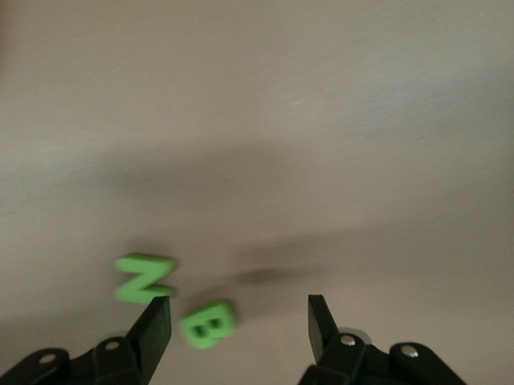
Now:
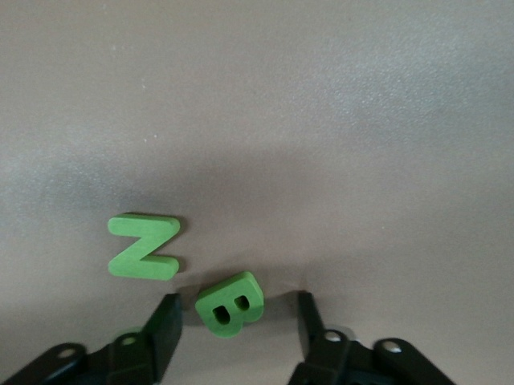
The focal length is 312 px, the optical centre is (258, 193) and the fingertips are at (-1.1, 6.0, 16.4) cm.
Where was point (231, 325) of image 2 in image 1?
[209, 339]
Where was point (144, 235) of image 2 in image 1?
[144, 271]
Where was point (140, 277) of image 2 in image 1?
[139, 302]
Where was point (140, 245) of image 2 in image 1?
[140, 278]
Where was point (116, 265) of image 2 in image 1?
[120, 293]
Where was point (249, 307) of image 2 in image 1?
[223, 327]
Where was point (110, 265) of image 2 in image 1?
[115, 292]
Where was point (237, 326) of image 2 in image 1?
[213, 340]
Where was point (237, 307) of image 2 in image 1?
[214, 326]
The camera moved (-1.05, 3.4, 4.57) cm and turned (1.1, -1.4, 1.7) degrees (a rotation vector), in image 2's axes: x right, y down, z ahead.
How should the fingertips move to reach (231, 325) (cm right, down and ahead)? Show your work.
Match in image 1: (209, 339)
Lens distortion: small, but the shift is too small to rely on once the turn is undone
Estimated depth ≈ 14.9 cm
Right of the camera = (x - centre x) * depth / focal length = (231 - 258) * 14.9 / 312 = -1.3 cm
Down from the camera = (y - centre y) * depth / focal length = (325 - 193) * 14.9 / 312 = 6.3 cm
From the fingertips = (right, down, depth) - fingertips = (-1.3, 6.3, 14.9) - (-1.1, 6.0, 16.4) = (-0.2, 0.3, -1.5) cm
Between the fingers? yes
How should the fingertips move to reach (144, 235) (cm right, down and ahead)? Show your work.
Match in image 1: (144, 271)
Lens distortion: small
With the camera's turn undone = (144, 271) rotated by (-1.1, 1.4, -1.7) degrees = (154, 280)
Parallax in y = 280 - 235 = 45 px
Pixels from centre = 280 - 193 = 87 px
Depth = (focal length * move down - pixels from centre * move ahead) / parallax = (312 * 3.4 - 87 * 4.57) / 45 = (1060.8 - 397.59) / 45 = 663.21 / 45 = 14.7 cm
Right of the camera = (x - centre x) * depth / focal length = (144 - 258) * 14.7 / 312 = -5.4 cm
Down from the camera = (y - centre y) * depth / focal length = (235 - 193) * 14.7 / 312 = 2.0 cm
From the fingertips = (right, down, depth) - fingertips = (-5.4, 2.0, 14.7) - (-1.1, 6.0, 16.4) = (-4.3, -4.0, -1.7) cm
Between the fingers? no
